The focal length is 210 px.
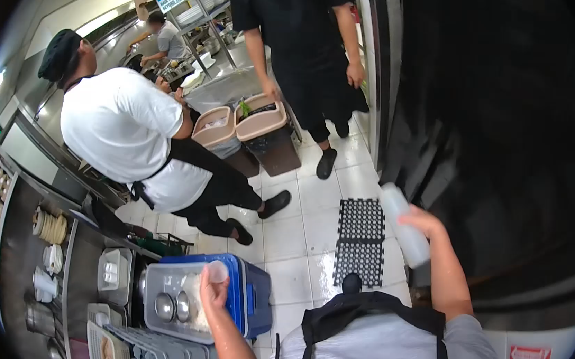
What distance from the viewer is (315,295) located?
1.10m

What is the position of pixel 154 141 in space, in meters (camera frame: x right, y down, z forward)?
(-0.449, -0.129, 0.609)

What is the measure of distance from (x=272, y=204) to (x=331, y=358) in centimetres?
122.9

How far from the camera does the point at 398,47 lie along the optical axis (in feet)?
2.10

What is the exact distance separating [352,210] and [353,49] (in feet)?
3.08

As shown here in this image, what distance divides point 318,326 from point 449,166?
0.71 meters

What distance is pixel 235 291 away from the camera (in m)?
0.85

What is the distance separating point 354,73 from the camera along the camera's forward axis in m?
0.84

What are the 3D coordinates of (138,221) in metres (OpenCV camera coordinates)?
(-1.649, 0.449, 1.893)

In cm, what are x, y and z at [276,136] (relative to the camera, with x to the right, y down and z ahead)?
(-6.7, -26.9, 129.6)

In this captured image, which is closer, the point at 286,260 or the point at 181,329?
the point at 181,329

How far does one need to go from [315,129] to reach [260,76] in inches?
18.58

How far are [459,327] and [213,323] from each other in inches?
18.69

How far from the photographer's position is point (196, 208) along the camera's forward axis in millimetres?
1038

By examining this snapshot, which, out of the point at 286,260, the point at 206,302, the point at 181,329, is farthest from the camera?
the point at 286,260

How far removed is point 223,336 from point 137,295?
0.98 metres

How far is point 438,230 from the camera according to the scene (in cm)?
36.0

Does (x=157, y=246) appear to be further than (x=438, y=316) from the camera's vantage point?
Yes

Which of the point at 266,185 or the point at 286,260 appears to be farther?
the point at 266,185

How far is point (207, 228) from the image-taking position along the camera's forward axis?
1.07 meters

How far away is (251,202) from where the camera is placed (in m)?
1.19

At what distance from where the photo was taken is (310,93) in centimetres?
100.3

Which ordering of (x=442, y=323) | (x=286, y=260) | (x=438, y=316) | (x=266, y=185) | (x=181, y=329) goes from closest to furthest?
(x=442, y=323) → (x=438, y=316) → (x=181, y=329) → (x=286, y=260) → (x=266, y=185)
